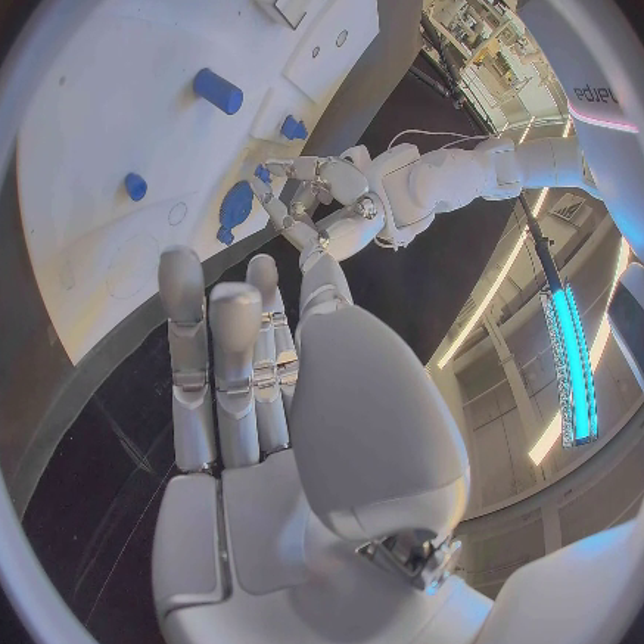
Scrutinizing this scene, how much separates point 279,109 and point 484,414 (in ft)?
9.843

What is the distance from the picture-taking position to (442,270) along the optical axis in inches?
37.98

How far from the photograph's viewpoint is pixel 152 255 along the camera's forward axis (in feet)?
0.554

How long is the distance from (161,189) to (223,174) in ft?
0.283

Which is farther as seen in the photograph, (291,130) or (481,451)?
(481,451)

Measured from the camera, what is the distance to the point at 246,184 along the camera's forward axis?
0.811 feet

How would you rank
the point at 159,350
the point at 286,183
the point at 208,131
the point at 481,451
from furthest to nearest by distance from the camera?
the point at 481,451, the point at 159,350, the point at 286,183, the point at 208,131

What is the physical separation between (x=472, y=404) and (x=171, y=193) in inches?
123.88

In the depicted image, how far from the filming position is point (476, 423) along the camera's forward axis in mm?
2006

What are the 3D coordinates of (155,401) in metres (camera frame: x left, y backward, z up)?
(0.651, -0.592, -0.245)

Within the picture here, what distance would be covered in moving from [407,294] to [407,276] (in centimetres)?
8.2

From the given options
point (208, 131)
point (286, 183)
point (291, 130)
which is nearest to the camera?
point (208, 131)

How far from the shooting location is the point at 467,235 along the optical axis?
2.866 feet

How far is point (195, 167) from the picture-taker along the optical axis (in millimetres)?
153

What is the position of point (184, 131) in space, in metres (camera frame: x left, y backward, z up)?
(0.115, -0.114, 0.128)

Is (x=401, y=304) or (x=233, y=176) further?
(x=401, y=304)

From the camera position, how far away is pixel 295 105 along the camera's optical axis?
0.680ft

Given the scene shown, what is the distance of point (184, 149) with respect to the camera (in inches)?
5.00

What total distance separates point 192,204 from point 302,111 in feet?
0.628

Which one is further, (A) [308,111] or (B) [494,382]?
(B) [494,382]

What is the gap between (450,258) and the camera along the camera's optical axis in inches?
36.83

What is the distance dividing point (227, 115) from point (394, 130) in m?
0.694

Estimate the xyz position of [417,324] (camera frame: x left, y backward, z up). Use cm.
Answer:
(-56.6, -109.6, -1.3)
